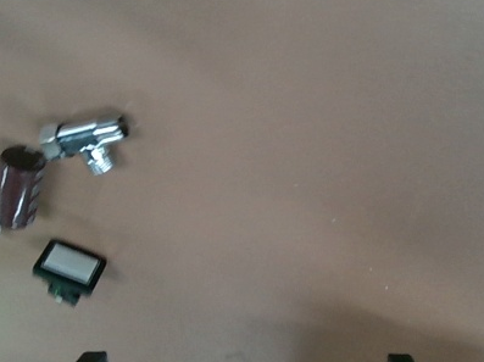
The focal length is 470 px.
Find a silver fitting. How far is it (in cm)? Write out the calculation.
Pixel: (87, 138)
Edges: (81, 122), (91, 172)
Apparent span = sqrt((91 - 81)^2 + (172 - 122)^2) = 51 px
True span ≈ 3.6 cm
Depth = focal length * true span / apparent span = 470 * 3.6 / 51 = 33.2 cm
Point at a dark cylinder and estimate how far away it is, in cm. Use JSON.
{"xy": [22, 165], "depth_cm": 33.2}
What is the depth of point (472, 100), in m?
0.30
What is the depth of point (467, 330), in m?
0.42
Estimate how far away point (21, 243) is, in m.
0.41
